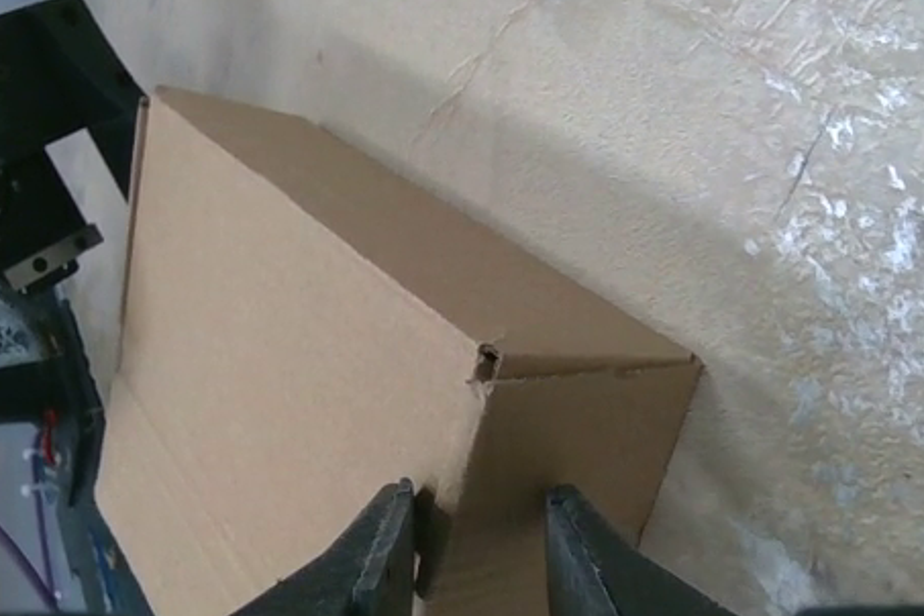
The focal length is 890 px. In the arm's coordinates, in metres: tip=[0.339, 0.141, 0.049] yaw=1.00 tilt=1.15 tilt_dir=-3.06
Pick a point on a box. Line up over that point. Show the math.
Box: at (362, 349)
Spot straight below the gripper: (481, 535)
Error right in the image ≈ -0.024 m
Error up in the image ≈ 0.032 m
Image right, in the arm's axes = (cos(yaw), sin(yaw)) = (cos(1.00), sin(1.00)) = (0.540, 0.841)
Image up, in the arm's axes = (-sin(yaw), cos(yaw)) = (-0.841, 0.540)
Move = error right × image right + error up × image up = -0.024 × (0.540, 0.841) + 0.032 × (-0.841, 0.540) = (-0.040, -0.003) m
New position = tip + move = (0.339, 0.141) + (-0.040, -0.003) = (0.299, 0.138) m
Distance to move = √((-0.040)² + (-0.003)²) = 0.040 m
Already lined up (within 0.02 m)? 0.040 ≥ 0.02, so no
